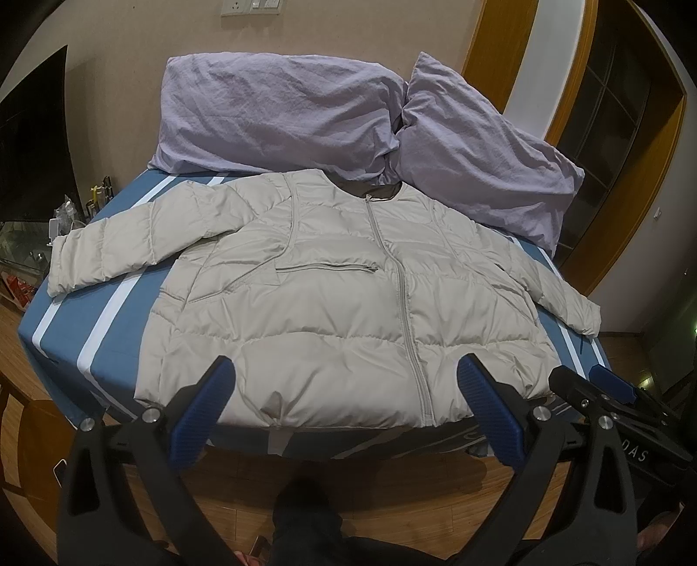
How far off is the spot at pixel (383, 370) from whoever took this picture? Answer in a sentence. In camera coordinates, the spot at pixel (383, 370) has a depth of 9.7 in.
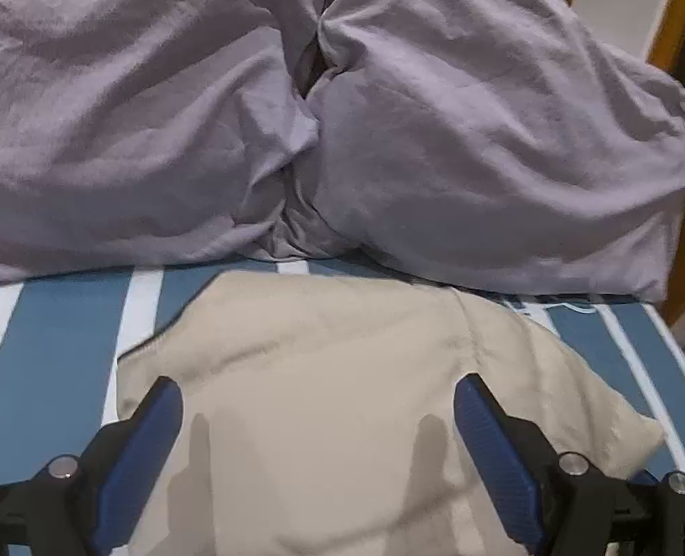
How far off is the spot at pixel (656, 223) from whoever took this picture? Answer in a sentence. In camera coordinates, the spot at pixel (656, 223) has a depth of 18.1 in.
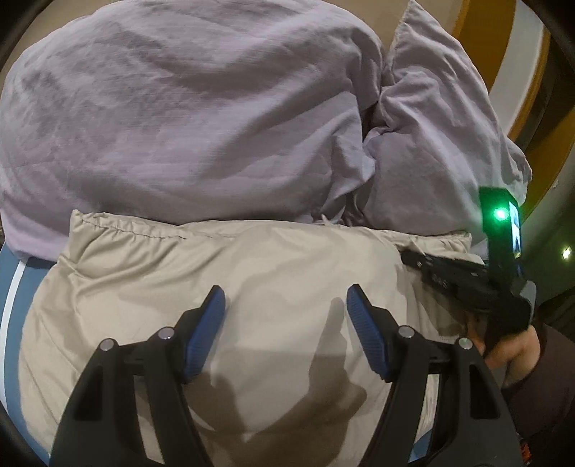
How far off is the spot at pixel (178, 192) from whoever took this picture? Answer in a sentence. In camera coordinates, the spot at pixel (178, 192) has a depth of 7.0 in.
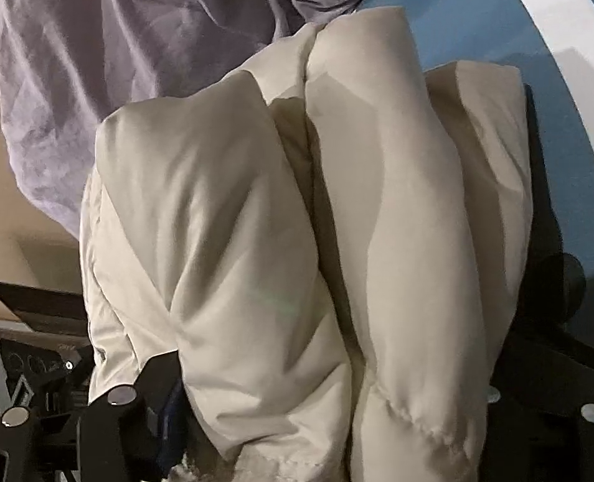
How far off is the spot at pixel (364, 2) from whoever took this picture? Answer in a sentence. In camera coordinates, the spot at pixel (364, 2) has a depth of 8.8 in.
